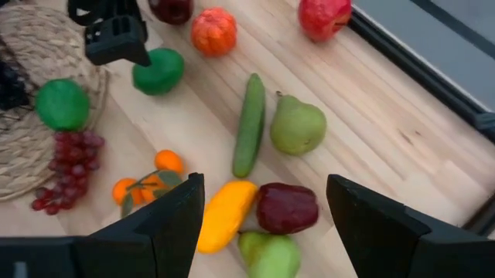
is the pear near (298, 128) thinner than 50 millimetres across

No.

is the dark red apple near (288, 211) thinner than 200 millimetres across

Yes.

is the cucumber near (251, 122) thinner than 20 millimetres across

No.

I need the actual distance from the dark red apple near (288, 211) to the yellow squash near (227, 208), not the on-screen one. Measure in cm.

7.9 centimetres.

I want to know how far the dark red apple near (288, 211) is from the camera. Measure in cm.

31.5 centimetres.

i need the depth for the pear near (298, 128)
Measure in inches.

13.0 inches.

